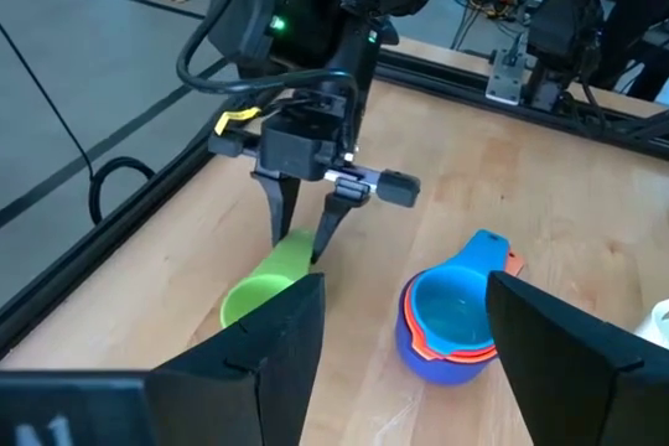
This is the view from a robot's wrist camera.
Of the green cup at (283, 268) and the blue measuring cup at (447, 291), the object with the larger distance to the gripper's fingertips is the green cup.
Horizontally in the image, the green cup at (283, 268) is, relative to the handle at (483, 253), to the left.
